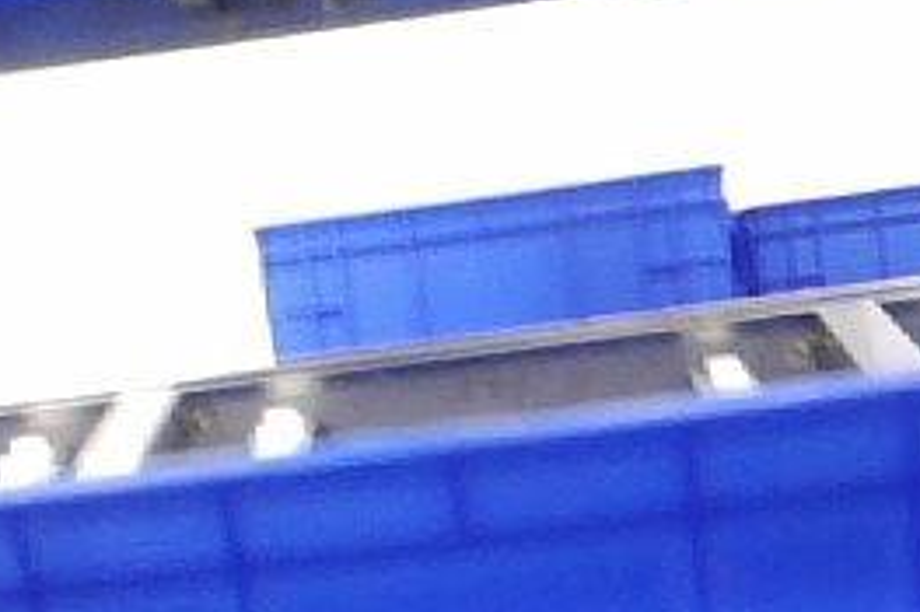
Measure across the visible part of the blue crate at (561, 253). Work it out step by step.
Physical span ≈ 41.3 cm
Edge pixels: (270, 294), (728, 231)
Span in pixels = √((728 − 270)² + (294 − 231)²) = 462 px
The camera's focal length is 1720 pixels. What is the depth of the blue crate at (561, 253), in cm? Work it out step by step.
Distance from the camera = focal length × physical span / span in pixels = 1720 × 41.3 / 462 = 153.8 cm
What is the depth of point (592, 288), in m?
1.546
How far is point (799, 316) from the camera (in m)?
1.171
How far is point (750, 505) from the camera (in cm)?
51.0
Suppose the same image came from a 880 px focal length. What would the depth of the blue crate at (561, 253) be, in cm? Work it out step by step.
Distance from the camera = focal length × physical span / span in pixels = 880 × 41.3 / 462 = 78.7 cm
